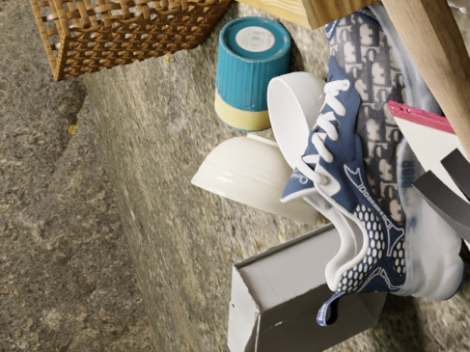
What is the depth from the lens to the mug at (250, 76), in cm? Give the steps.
Opposite edges: (256, 16), (249, 131)
Physical span parallel to the image plane ~ 13.1 cm
Span in the image = sqrt((256 - 249)**2 + (131 - 16)**2) = 115 px
Focal length ~ 890 px
Distance from the camera = focal length * physical span / span in the image = 890 * 13.1 / 115 = 101.4 cm
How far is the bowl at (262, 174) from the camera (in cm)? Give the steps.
Opposite edges: (194, 174), (319, 217)
Physical span parallel to the image plane ~ 15.0 cm
Span in the image = sqrt((319 - 194)**2 + (217 - 174)**2) = 132 px
Distance from the camera = focal length * physical span / span in the image = 890 * 15.0 / 132 = 101.1 cm
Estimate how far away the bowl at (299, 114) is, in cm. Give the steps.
Opposite edges: (300, 71), (291, 167)
Physical span parallel to the image plane ~ 10.0 cm
Span in the image = sqrt((300 - 291)**2 + (167 - 71)**2) = 96 px
Distance from the camera = focal length * physical span / span in the image = 890 * 10.0 / 96 = 92.7 cm
